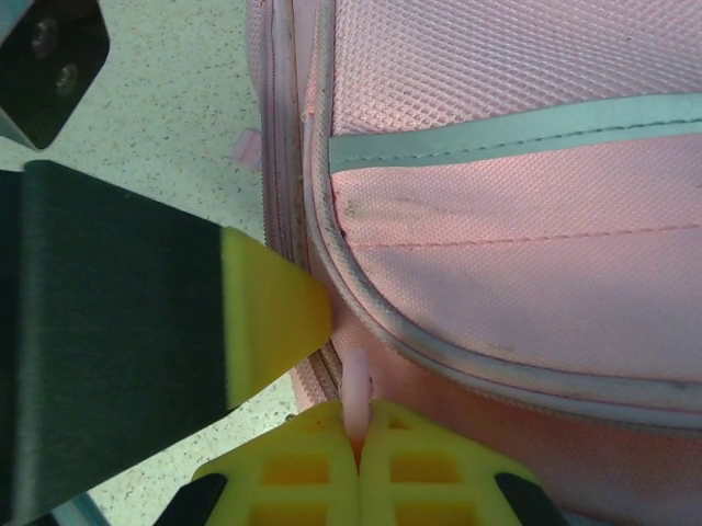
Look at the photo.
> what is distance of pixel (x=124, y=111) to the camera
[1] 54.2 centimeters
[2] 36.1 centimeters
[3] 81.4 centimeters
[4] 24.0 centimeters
[2]
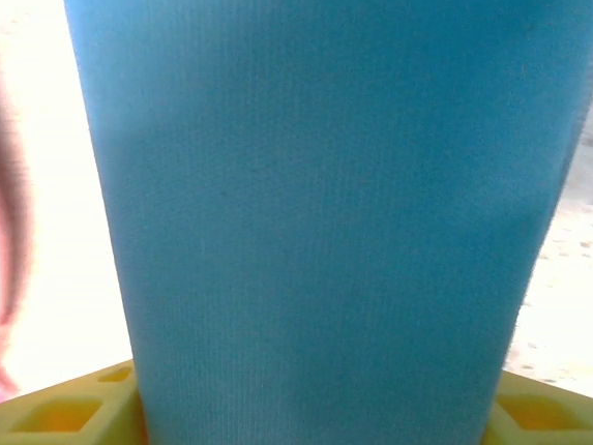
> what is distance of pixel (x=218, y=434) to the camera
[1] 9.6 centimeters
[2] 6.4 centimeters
[2]
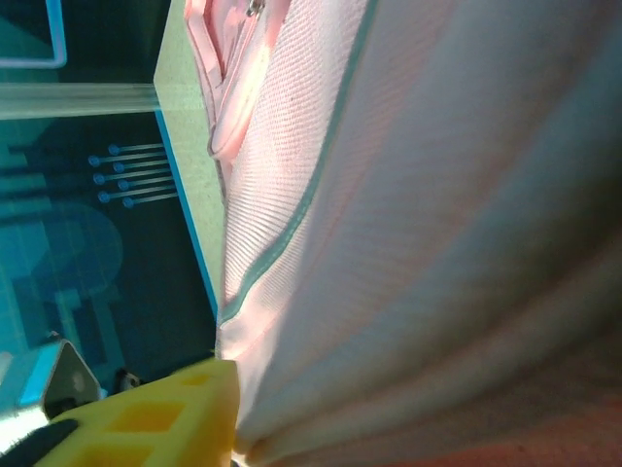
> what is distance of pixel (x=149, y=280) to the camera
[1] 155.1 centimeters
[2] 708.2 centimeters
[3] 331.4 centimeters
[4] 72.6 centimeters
[4]
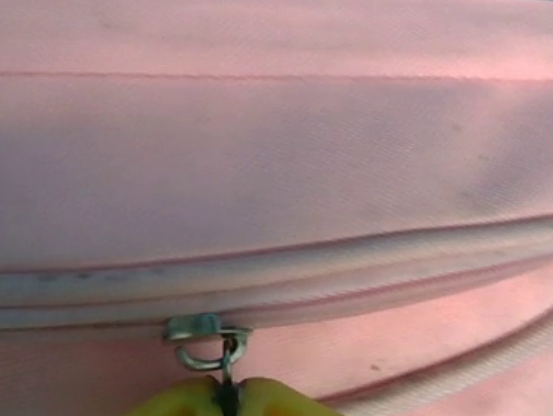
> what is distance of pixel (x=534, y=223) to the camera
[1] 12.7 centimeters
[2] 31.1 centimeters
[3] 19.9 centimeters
[1]
